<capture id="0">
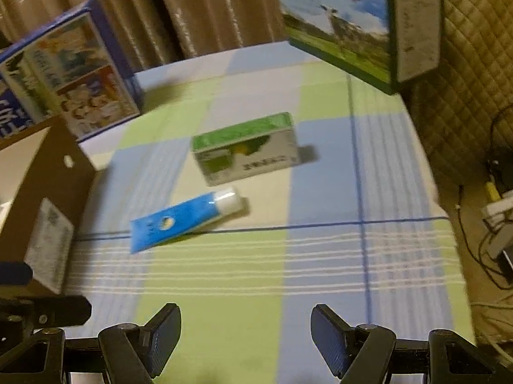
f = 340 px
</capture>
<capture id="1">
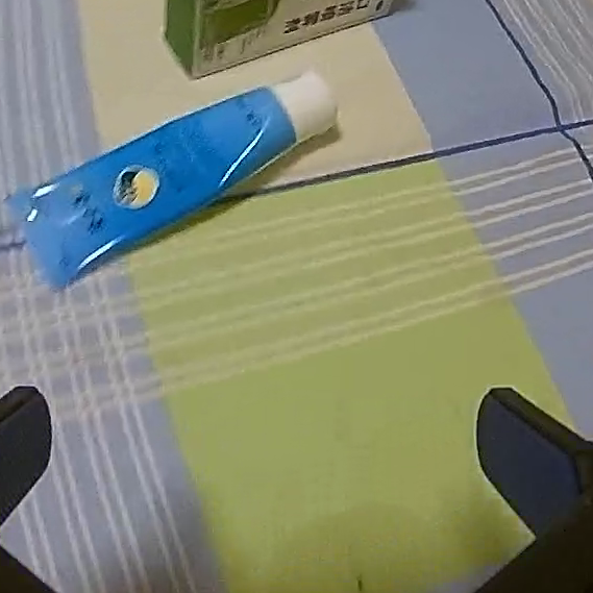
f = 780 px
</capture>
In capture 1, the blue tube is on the left.
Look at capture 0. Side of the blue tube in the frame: left.
